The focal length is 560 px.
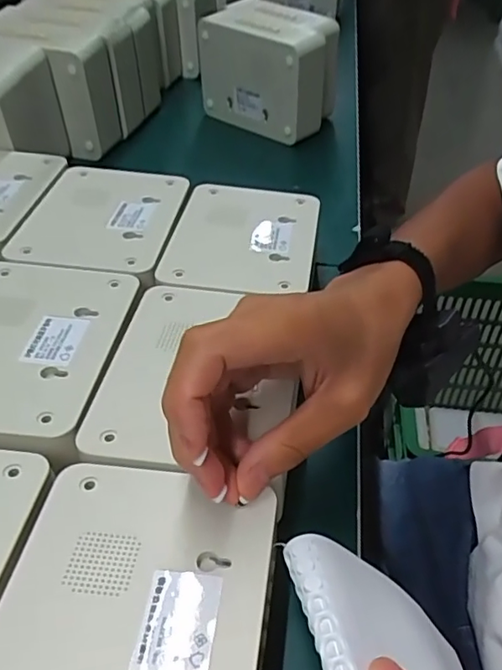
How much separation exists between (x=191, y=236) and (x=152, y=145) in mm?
295

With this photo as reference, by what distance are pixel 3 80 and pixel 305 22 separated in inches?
12.33

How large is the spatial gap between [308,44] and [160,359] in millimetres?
451

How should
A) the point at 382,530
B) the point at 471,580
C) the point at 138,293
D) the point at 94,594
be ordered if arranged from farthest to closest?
1. the point at 382,530
2. the point at 471,580
3. the point at 138,293
4. the point at 94,594

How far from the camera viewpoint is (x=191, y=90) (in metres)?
0.806

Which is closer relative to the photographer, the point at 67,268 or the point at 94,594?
the point at 94,594

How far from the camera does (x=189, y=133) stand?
70.9 cm

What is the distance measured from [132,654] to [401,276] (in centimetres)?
22.3

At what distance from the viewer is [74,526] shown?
0.799ft

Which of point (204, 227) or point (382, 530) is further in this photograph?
point (382, 530)

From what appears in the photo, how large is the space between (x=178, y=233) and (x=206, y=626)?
0.274 m

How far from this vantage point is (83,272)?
1.266 ft

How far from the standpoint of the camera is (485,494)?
0.462 metres

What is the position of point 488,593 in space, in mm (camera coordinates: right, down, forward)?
(177, 192, 387)

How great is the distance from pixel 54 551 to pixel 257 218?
11.55 inches

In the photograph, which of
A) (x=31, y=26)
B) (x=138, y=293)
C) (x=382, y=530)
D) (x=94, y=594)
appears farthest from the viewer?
(x=31, y=26)

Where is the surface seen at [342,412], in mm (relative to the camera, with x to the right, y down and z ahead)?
(41, 35, 247)

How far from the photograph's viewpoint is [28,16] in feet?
2.048

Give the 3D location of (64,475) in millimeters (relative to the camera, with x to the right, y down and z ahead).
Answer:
(-86, 66, 263)

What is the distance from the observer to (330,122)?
2.367 ft

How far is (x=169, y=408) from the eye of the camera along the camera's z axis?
0.212 m

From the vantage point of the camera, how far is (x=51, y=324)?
341mm
